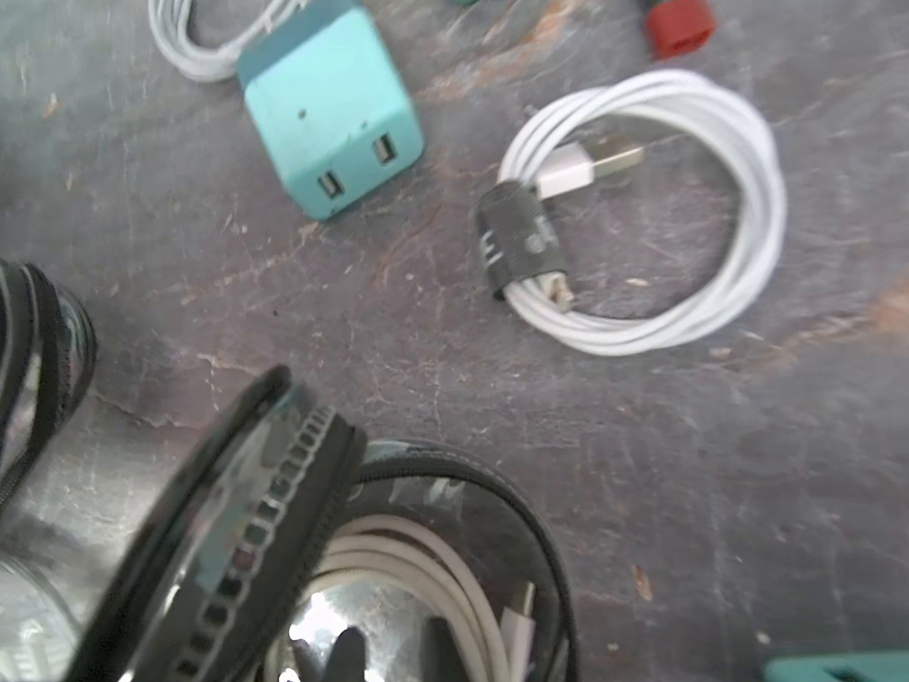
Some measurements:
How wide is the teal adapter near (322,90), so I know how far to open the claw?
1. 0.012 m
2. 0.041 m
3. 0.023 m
2
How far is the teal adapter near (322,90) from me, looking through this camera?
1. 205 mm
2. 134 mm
2
